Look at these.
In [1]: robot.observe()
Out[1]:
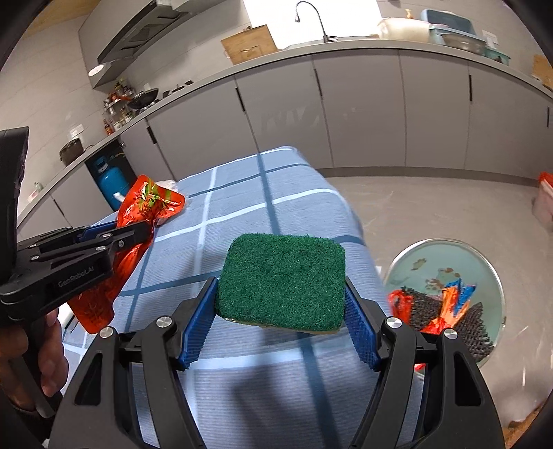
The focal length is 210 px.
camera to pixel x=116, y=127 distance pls 144.3 cm
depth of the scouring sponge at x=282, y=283 10.4 cm
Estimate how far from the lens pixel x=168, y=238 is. 31.2 cm
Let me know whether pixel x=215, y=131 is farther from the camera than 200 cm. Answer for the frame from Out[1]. no
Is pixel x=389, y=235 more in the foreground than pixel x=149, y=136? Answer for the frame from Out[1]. yes
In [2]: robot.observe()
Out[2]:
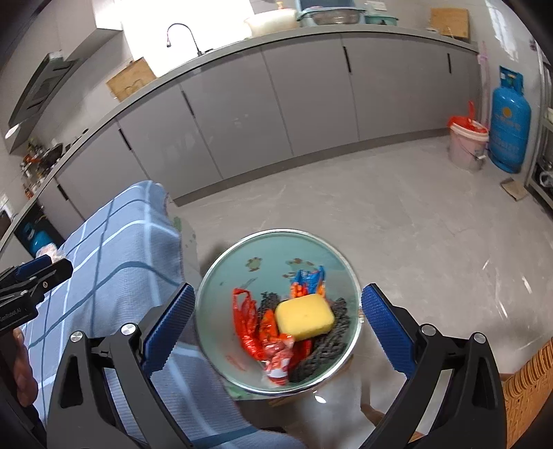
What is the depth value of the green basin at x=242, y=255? 32.3 cm
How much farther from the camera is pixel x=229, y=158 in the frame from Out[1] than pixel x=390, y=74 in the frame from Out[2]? 49.1 cm
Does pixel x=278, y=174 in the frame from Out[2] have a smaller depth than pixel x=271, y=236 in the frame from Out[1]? no
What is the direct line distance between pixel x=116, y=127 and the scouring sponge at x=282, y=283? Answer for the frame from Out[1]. 225.8 cm
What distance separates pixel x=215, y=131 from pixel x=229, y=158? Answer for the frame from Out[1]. 20.8 cm
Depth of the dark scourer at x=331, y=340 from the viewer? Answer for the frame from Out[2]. 21.5 cm
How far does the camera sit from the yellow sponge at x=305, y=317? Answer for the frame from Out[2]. 24.5 cm
